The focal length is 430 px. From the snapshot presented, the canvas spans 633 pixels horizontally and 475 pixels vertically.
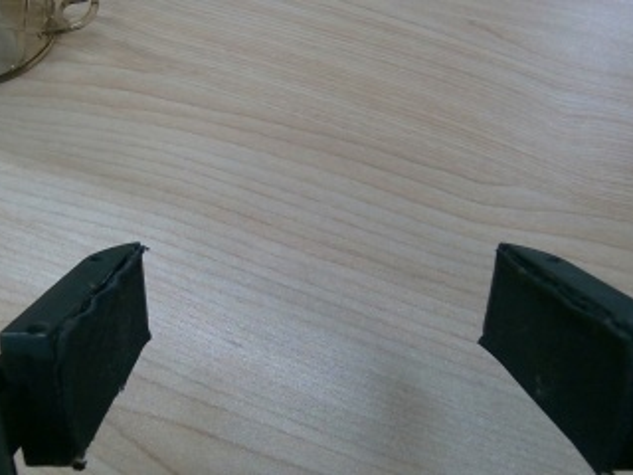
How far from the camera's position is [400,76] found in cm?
19.8

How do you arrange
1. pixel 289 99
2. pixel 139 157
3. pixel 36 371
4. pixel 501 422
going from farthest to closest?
pixel 289 99, pixel 139 157, pixel 501 422, pixel 36 371

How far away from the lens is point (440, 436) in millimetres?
127

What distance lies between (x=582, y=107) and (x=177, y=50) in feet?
0.601

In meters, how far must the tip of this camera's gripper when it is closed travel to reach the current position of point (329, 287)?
0.036

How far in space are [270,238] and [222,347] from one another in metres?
0.042

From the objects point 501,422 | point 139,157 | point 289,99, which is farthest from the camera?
point 289,99

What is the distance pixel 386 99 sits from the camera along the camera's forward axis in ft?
0.625

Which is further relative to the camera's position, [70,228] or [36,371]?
[70,228]

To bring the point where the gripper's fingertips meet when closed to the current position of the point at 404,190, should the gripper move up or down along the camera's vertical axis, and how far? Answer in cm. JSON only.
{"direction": "up", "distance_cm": 2.4}

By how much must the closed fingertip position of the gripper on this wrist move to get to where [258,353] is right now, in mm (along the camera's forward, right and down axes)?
(21, -17, 30)

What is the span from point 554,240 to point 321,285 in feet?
0.283

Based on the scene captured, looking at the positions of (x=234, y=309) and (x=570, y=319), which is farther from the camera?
(x=234, y=309)

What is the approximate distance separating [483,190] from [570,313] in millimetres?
101

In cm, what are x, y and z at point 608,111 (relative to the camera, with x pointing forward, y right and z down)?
(19.5, 12.4, -5.4)

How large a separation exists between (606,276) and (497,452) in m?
0.074

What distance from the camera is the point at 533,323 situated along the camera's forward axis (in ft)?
0.277

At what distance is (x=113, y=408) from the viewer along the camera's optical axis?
122 mm

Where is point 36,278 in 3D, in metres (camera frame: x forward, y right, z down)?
(0.140, -0.097, 0.014)

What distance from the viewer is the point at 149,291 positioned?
0.141m

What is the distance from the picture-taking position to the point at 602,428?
0.072 metres

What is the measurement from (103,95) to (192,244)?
88 mm

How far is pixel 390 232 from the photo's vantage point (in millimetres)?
158

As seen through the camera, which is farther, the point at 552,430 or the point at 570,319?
the point at 552,430

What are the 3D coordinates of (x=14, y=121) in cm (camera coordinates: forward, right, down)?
(17.1, -12.9, -4.9)

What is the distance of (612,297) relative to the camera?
0.075 meters

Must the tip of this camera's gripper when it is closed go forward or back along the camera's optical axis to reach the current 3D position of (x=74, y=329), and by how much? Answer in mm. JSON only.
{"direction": "back", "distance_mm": 50}
